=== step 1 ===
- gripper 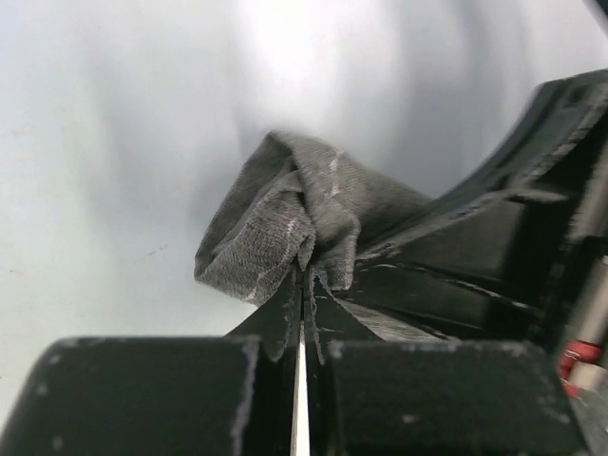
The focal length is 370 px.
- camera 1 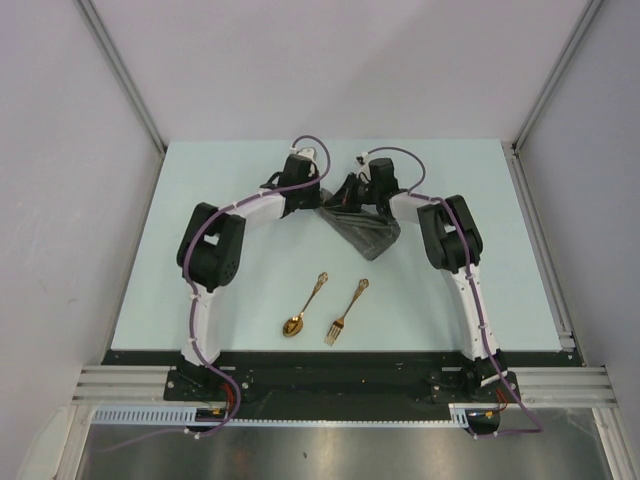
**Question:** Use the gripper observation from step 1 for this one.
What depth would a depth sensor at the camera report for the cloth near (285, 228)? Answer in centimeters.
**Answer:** Depth: 13.1 centimeters.

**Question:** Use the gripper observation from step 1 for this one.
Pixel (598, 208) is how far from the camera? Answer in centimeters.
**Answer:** Maybe 11.0 centimeters.

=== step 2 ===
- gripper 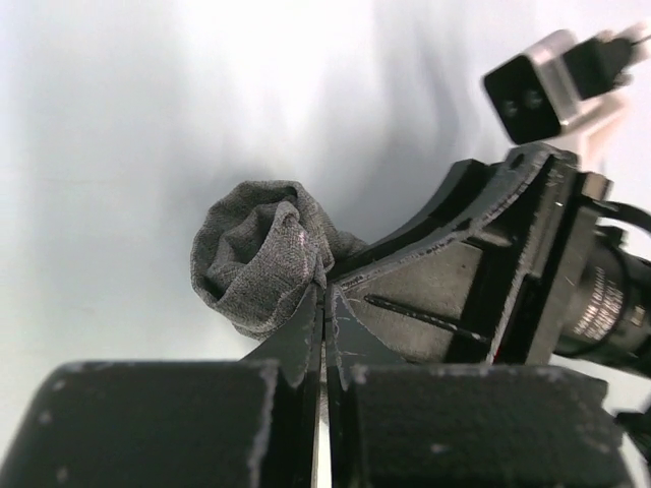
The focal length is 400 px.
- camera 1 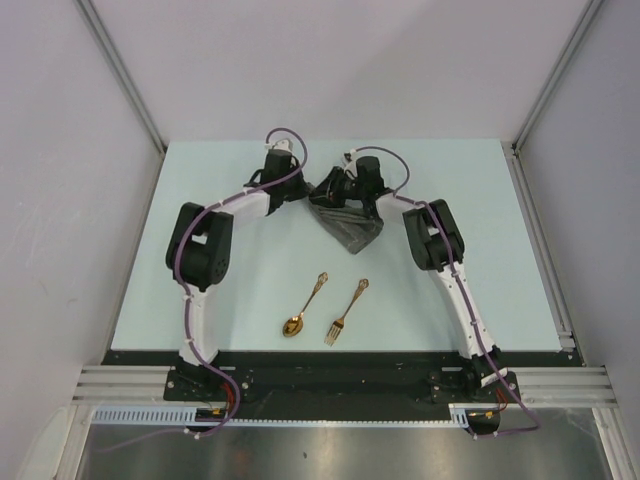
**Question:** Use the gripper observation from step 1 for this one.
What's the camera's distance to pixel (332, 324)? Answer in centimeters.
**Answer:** It's about 8.9 centimeters away.

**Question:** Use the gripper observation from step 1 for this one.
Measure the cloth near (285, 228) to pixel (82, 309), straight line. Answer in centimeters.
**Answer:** My estimate is 9.0 centimeters.

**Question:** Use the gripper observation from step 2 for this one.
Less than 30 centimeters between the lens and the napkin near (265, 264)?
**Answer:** Yep

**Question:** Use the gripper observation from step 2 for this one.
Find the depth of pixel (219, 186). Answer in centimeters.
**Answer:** Close to 17.8 centimeters.

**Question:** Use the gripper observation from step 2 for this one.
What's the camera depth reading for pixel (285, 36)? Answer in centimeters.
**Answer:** Its depth is about 19.2 centimeters.

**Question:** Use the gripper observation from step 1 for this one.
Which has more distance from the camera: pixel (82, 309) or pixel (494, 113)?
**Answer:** Pixel (494, 113), I'd say.

